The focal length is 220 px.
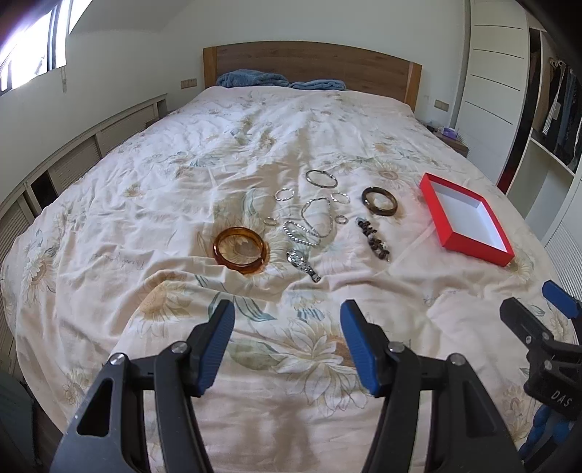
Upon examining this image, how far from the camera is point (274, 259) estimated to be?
0.302 m

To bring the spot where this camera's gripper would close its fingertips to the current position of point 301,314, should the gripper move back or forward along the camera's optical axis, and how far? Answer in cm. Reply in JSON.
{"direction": "forward", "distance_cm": 10.8}

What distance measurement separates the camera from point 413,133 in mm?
891

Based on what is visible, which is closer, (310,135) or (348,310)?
(348,310)

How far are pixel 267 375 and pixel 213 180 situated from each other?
37.4 cm

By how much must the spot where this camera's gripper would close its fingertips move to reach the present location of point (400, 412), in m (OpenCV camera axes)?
(0.032, 0.012, -0.087)

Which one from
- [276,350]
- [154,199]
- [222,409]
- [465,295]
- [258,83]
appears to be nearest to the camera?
[222,409]

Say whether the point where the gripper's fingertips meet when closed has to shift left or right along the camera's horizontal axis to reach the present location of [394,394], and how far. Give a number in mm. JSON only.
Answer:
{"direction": "right", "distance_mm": 32}

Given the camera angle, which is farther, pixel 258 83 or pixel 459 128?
pixel 459 128

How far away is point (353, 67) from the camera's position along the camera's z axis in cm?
133.0

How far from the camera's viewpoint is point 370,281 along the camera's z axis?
0.270 meters

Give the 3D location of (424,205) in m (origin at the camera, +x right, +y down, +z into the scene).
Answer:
(0.292, -0.086, 0.412)

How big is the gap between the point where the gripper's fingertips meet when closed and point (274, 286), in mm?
143

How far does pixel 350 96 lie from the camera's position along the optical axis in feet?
3.916

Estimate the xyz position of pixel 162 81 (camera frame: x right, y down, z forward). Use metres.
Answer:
(-1.171, -1.523, 1.409)

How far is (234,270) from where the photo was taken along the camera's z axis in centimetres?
27.1

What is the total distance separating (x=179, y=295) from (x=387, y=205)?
1.258ft

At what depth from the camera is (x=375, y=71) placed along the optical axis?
1.323 m

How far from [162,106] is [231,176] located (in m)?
1.999

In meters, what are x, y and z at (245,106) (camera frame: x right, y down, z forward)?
(-0.227, -0.741, 1.011)

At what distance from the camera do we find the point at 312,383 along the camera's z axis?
0.559 ft

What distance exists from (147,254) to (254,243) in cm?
15.9

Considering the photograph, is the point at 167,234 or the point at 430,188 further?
the point at 430,188

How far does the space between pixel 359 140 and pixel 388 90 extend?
138.0 cm

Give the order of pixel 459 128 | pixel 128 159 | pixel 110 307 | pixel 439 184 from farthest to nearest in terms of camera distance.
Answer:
pixel 459 128 → pixel 128 159 → pixel 439 184 → pixel 110 307

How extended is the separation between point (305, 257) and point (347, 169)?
285mm

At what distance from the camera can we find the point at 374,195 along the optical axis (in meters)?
0.416
